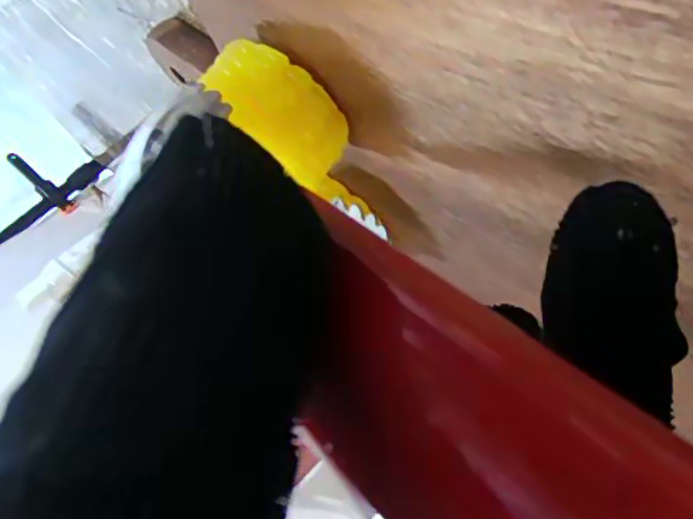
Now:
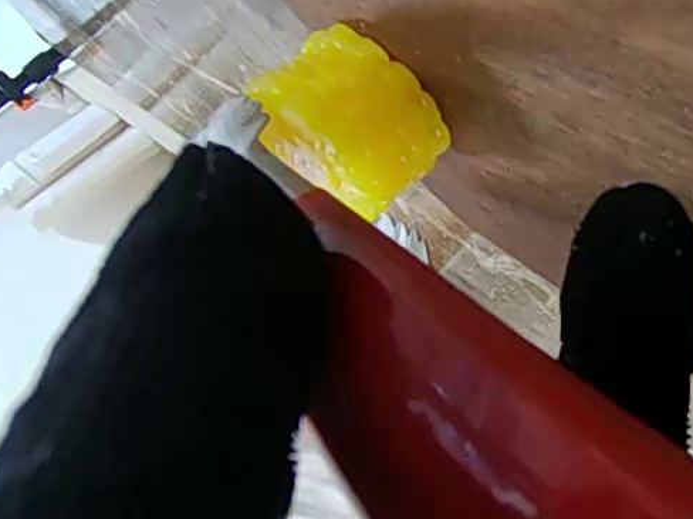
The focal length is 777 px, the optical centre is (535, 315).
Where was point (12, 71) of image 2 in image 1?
[58, 181]
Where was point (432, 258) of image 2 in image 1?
hidden
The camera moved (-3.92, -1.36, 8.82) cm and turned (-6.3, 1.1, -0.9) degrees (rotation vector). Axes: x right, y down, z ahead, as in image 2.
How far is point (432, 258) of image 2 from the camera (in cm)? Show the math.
Match in image 1: hidden, so can't triangulate
Depth ≈ 39.7 cm
